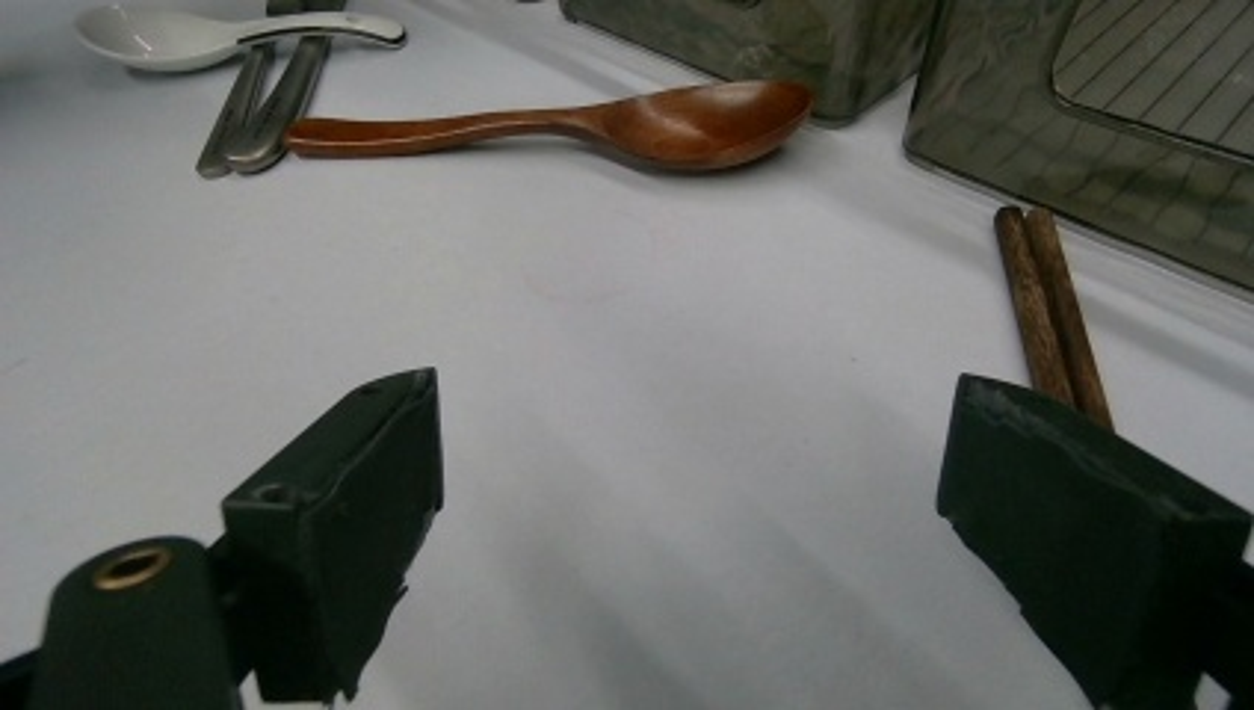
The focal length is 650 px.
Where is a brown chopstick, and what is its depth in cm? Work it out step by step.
Location: (1063, 377)
Endpoints: (1022, 327), (1079, 311)
Size in pixels = √((1079 - 1022)² + (327 - 311)²) = 59 px
Real size ≈ 1.3 cm
Distance from the camera = focal length × real size / size in pixels = 650 × 1.3 / 59 = 14.3 cm
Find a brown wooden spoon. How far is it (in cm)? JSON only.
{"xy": [711, 125], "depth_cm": 19.3}
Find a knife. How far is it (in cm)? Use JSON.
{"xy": [255, 152], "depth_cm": 22.4}
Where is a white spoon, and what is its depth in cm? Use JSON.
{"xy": [164, 39], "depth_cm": 27.5}
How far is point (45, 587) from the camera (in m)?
0.13
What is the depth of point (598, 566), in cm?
12.6
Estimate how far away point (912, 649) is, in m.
0.11
